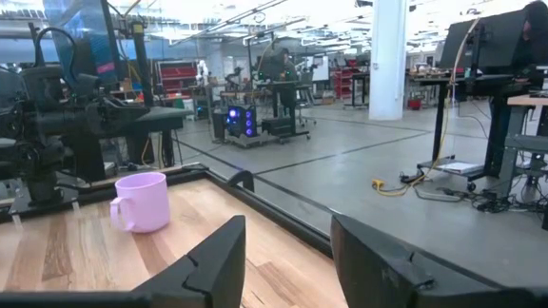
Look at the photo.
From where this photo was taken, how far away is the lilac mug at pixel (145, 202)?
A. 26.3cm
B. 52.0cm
B. 52.0cm
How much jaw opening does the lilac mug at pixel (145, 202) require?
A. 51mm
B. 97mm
B. 97mm
